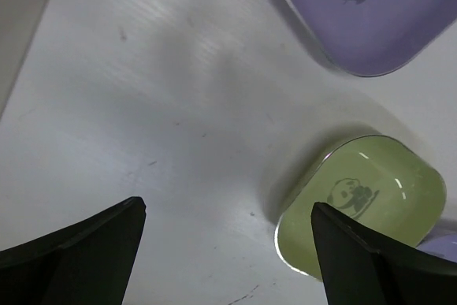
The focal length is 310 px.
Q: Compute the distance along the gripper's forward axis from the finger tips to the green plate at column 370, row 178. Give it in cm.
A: Estimated 10.2 centimetres.
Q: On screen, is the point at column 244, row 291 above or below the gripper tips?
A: In the frame, the point at column 244, row 291 is below the gripper tips.
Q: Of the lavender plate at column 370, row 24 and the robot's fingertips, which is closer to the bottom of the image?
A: The robot's fingertips are closer to the bottom edge than the lavender plate at column 370, row 24.
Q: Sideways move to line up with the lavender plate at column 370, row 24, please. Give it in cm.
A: Estimate: 10.8 centimetres to the right.
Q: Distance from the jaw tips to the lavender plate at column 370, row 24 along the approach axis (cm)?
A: The lavender plate at column 370, row 24 is 16.0 centimetres ahead.
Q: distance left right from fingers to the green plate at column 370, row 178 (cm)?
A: Best guess: 13.2 centimetres to the right.
